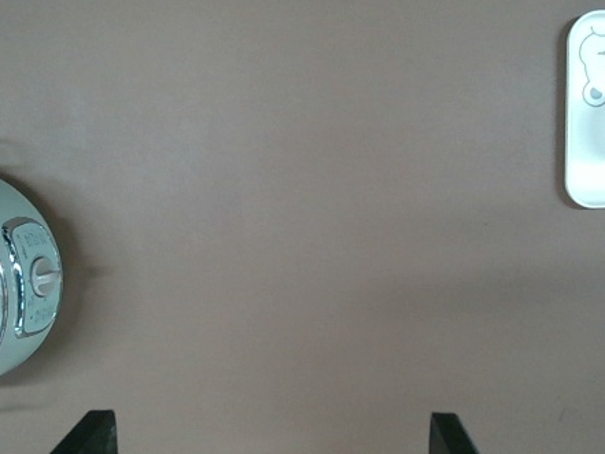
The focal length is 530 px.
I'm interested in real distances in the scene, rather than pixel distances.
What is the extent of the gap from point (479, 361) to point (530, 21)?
0.401m

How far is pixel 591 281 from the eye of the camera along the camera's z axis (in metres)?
0.631

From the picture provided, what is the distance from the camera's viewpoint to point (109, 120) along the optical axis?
614 millimetres

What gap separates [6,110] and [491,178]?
56.7 cm

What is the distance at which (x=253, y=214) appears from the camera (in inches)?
24.53

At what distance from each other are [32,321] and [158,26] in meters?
0.349

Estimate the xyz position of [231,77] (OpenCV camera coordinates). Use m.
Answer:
(-0.081, -0.170, 0.610)

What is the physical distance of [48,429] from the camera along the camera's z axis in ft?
2.120

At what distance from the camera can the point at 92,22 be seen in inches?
23.79

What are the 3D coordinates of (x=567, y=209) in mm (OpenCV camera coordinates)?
(313, -21, 624)

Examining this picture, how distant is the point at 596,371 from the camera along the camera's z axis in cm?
64.1

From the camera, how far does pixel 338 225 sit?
624mm

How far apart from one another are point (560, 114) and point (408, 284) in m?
0.264

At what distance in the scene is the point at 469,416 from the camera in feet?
2.116

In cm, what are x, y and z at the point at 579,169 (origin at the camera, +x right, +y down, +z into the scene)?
(32.2, -6.7, 61.5)

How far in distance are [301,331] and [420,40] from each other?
0.364 m

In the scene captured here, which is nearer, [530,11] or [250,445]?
[530,11]

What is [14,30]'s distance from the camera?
1.985ft

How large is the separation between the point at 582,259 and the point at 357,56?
35.8 centimetres
